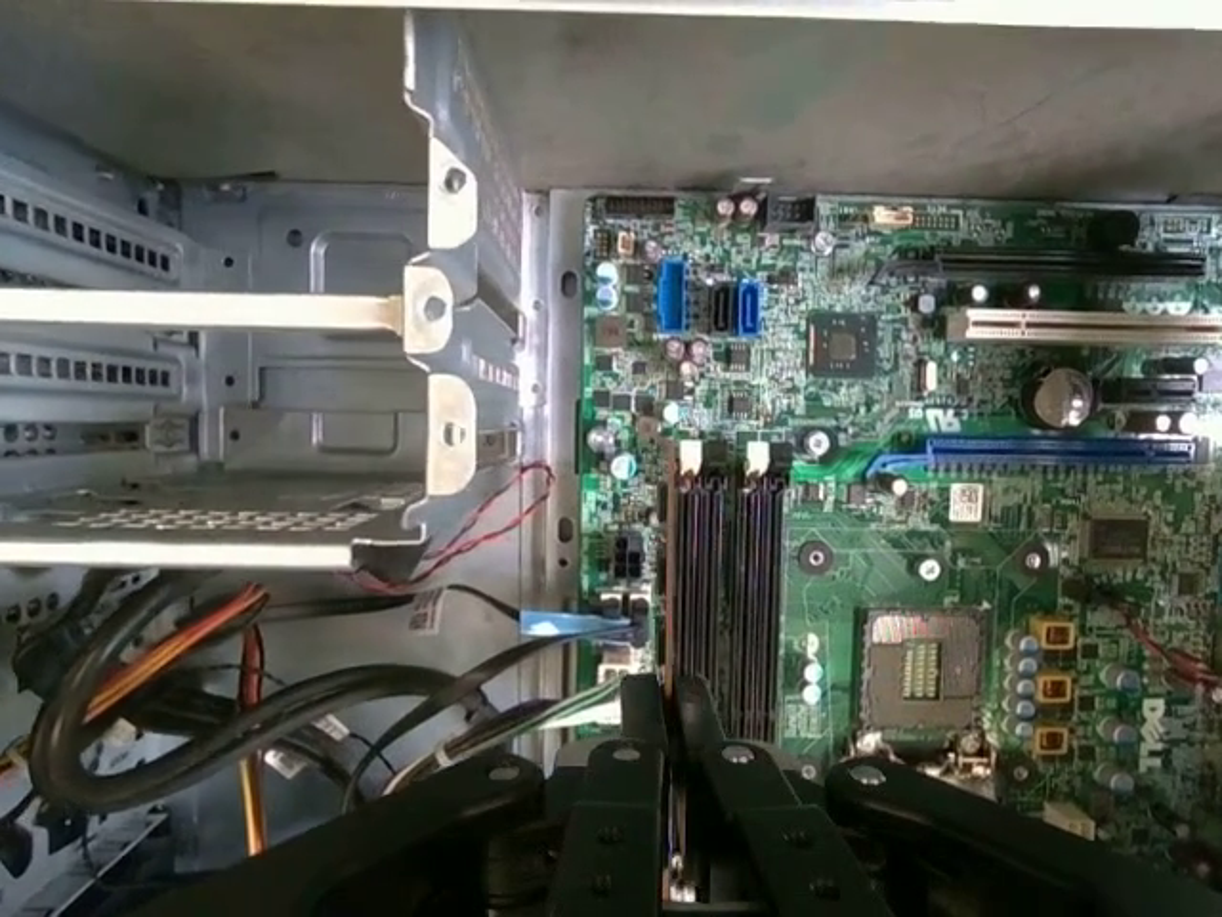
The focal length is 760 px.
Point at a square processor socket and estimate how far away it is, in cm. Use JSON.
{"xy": [923, 654], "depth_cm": 25.8}
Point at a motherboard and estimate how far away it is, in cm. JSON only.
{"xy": [902, 459], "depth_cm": 24.6}
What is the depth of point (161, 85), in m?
0.17
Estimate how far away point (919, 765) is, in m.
0.26
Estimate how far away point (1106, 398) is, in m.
0.25
